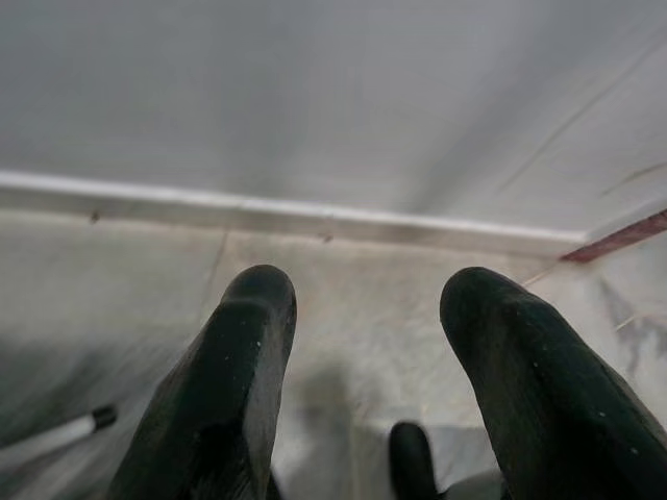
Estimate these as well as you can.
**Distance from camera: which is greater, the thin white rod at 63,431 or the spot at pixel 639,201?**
spot at pixel 639,201

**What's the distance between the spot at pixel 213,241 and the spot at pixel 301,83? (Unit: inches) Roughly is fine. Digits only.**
15

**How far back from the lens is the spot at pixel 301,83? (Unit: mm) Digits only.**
434

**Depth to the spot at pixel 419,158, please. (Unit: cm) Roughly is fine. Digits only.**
56

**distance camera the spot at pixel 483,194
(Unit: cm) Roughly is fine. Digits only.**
65

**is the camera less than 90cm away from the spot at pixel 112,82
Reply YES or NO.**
YES

